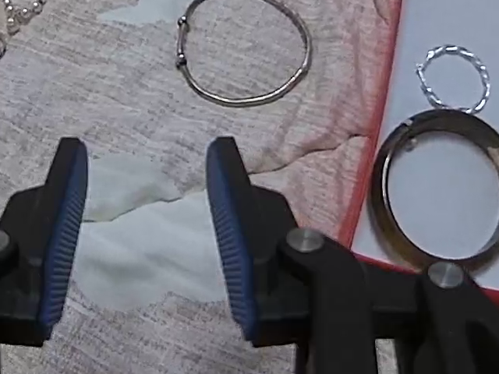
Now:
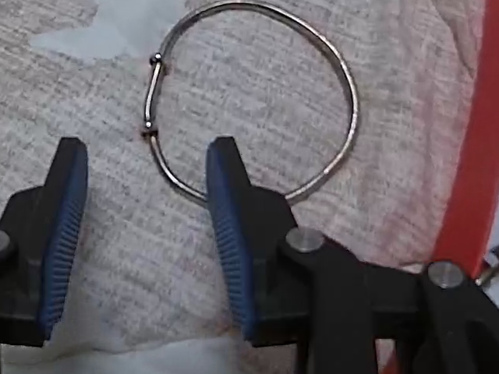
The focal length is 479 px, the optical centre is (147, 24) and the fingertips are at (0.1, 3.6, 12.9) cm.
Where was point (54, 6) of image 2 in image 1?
out of view
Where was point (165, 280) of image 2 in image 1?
[200, 141]
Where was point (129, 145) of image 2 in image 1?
[169, 72]
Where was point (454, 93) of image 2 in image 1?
[374, 33]
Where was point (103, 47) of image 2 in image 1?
[147, 17]
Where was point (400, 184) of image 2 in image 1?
[339, 80]
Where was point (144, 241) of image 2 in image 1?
[184, 123]
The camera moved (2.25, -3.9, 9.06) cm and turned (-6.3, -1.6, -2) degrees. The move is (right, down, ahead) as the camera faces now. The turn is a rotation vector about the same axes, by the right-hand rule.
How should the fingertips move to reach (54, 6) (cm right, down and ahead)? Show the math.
Match in image 1: out of view, so can't triangulate
Estimated depth ≈ 17.2 cm
Right of the camera = (x - centre x) * depth / focal length = (54 - 147) * 17.2 / 479 = -3.3 cm
Down from the camera = (y - centre y) * depth / focal length = (6 - 24) * 17.2 / 479 = -0.6 cm
From the fingertips = (right, down, depth) - fingertips = (-3.3, -0.6, 17.2) - (0.1, 3.6, 12.9) = (-3.4, -4.2, 4.3) cm
Would closing now pinch that exact spot? no
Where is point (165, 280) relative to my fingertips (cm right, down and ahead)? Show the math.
Match in image 1: (200, 141)
Lens distortion: too large to triangulate
Estimated depth ≈ 11.8 cm
Right of the camera ≈ 0.5 cm
Down from the camera ≈ 7.0 cm
From the fingertips = (right, down, depth) - fingertips = (0.5, 7.0, 11.8) - (0.1, 3.6, 12.9) = (0.4, 3.4, -1.1) cm
Would closing now pinch that exact spot? no
